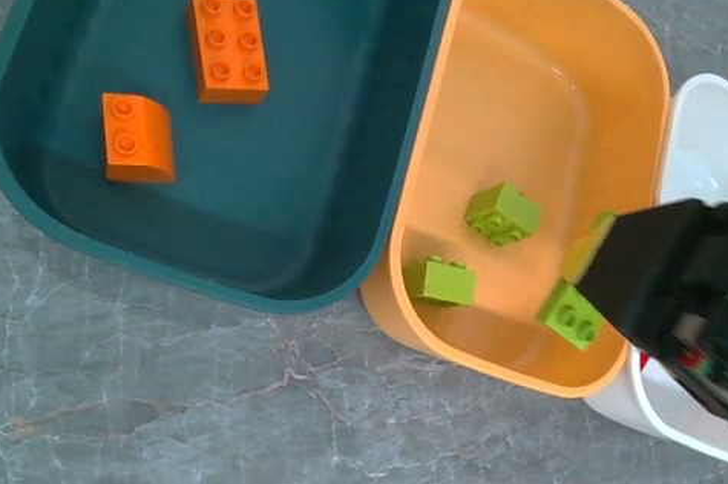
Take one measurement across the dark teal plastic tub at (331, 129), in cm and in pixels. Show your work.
True span: about 16.8 cm
Edges: (1, 31), (412, 142)
Span in the image = sqrt((412 - 1)^2 + (142 - 31)^2) = 426 px
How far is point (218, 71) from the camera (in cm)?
29.2
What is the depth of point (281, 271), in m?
0.317
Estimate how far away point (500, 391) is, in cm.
38.1
